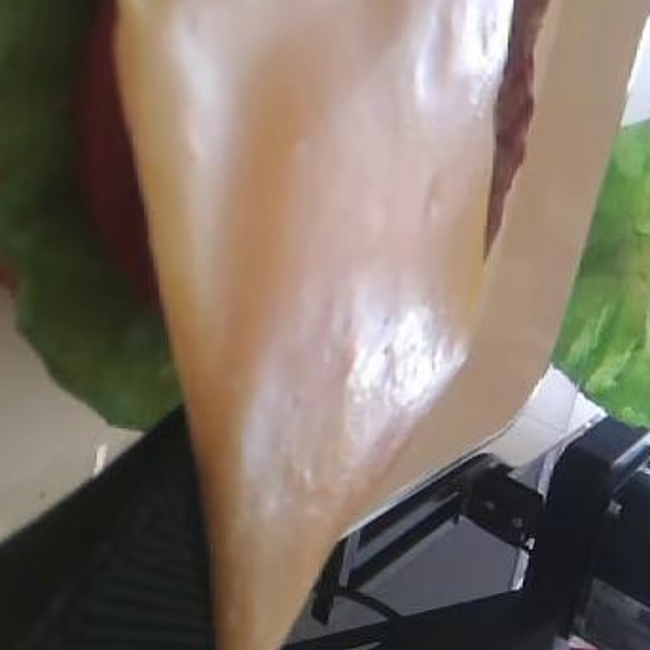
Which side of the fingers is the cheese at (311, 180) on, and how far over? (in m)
0.018 m to the left
